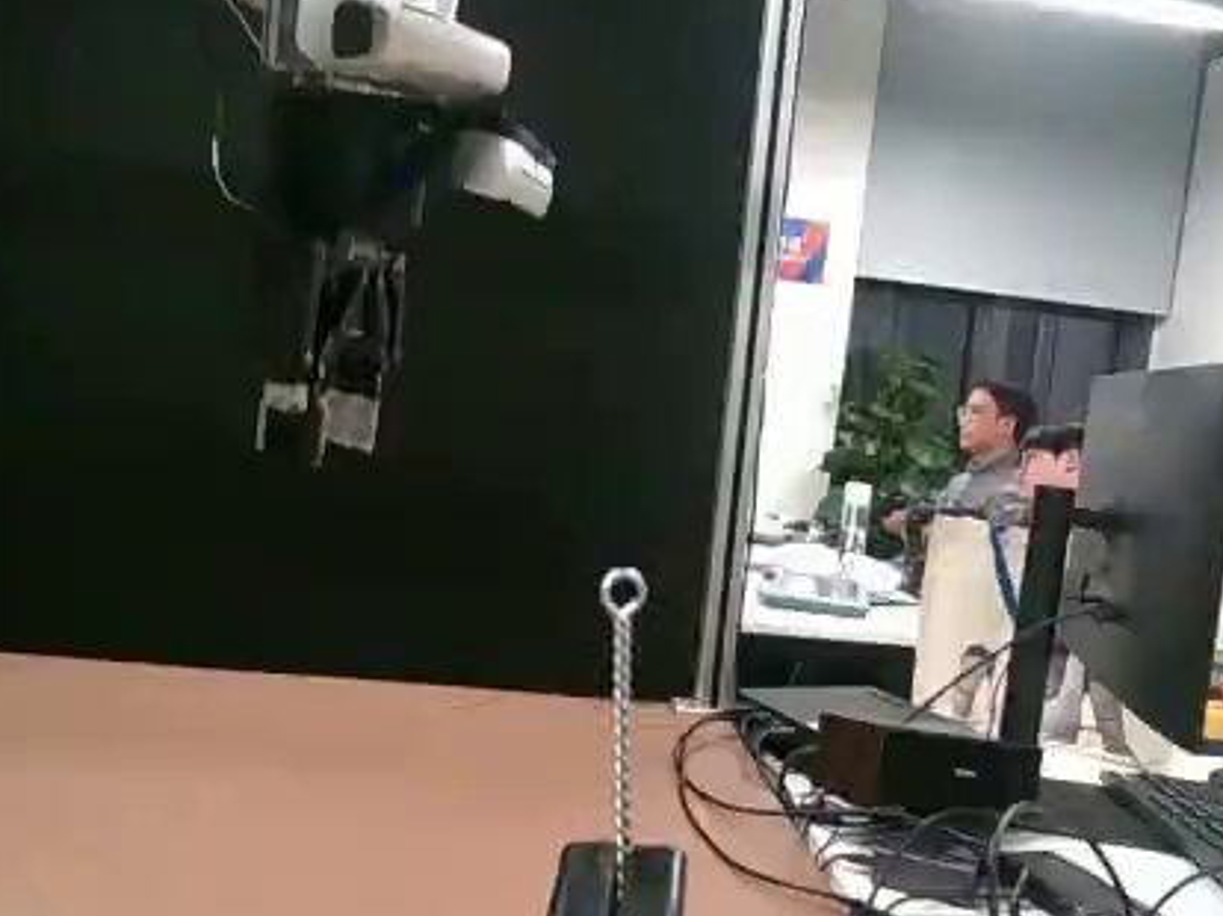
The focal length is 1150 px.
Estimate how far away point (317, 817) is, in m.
0.926
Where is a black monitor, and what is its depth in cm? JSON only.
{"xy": [1165, 435], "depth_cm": 105.6}
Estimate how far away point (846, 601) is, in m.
2.315
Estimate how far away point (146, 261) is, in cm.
126.8
